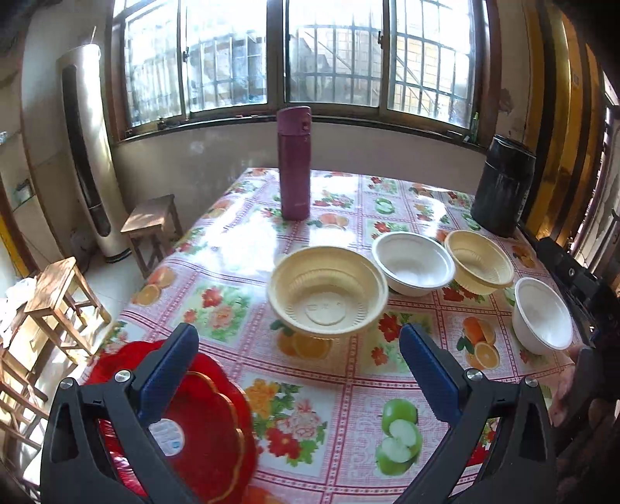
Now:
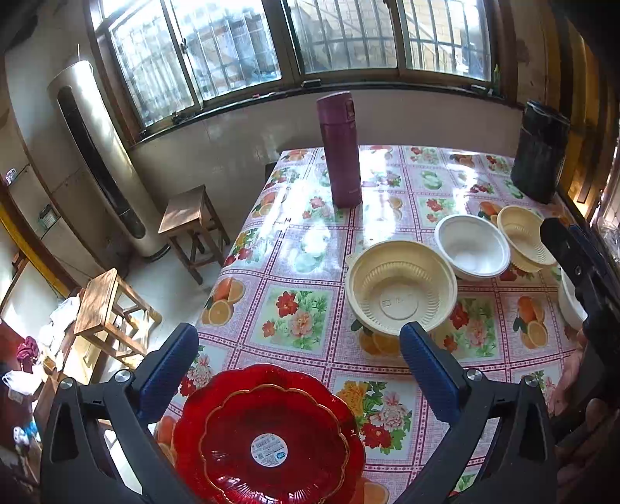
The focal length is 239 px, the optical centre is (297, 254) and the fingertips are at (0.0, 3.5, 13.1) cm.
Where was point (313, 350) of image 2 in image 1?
[228, 343]
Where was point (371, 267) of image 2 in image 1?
[300, 271]
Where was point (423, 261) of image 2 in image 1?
[356, 270]
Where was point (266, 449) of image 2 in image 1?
[163, 435]
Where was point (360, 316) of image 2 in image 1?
[282, 316]
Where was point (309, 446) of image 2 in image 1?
[206, 440]
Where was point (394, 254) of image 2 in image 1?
[326, 261]
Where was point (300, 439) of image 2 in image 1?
[198, 431]
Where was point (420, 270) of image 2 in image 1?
[352, 279]
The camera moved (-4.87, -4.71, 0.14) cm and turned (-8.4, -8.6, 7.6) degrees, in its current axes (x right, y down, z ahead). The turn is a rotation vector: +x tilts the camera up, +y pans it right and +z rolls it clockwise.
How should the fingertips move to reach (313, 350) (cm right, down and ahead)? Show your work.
Match in image 1: (228, 343)
Lens distortion: small
Without the rotation = (228, 343) rotated by (8.4, 8.6, -7.6) degrees = (277, 308)
Shift in y = 308 - 350 = -42 px
Pixels from centre = 308 - 254 = 54 px
Depth = (focal length × move down - pixels from centre × move ahead) / shift = (239 × (-4.71) - 54 × 0.14) / (-42) = (-1125.69 - 7.56) / (-42) = -1133.25 / (-42) = 27.0 cm
Right of the camera ≈ 1.9 cm
Down from the camera ≈ 11.6 cm
Offset = (right, down, depth) - fingertips = (1.9, 11.6, 27.0) - (0.0, 3.5, 13.1) = (1.9, 8.1, 13.9) cm
Would closing now pinch that exact spot? no
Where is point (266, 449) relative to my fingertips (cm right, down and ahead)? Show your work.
Match in image 1: (163, 435)
Lens distortion: large, but it mostly cancels out here
Without the rotation = (163, 435) rotated by (8.4, 8.6, -7.6) degrees = (235, 388)
Shift in y = 388 - 449 = -61 px
Pixels from centre = 388 - 254 = 134 px
Depth = (focal length × move down - pixels from centre × move ahead) / shift = (239 × (-4.71) - 134 × 0.14) / (-61) = (-1125.69 - 18.76) / (-61) = -1144.45 / (-61) = 18.8 cm
Right of the camera ≈ -3.3 cm
Down from the camera ≈ 20.6 cm
Offset = (right, down, depth) - fingertips = (-3.3, 20.6, 18.8) - (0.0, 3.5, 13.1) = (-3.3, 17.1, 5.7) cm
Would closing now pinch that exact spot? no
